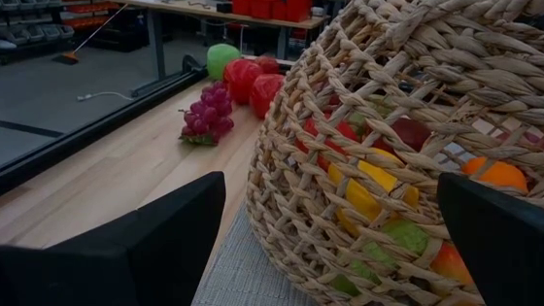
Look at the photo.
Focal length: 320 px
The displacement from the fingertips to the yellow pepper in the end-effector frame is 2cm right, 4cm down and 6cm forward.
Measured from the fingertips, the red round fruit at pixel <268, 83> is 44cm away.
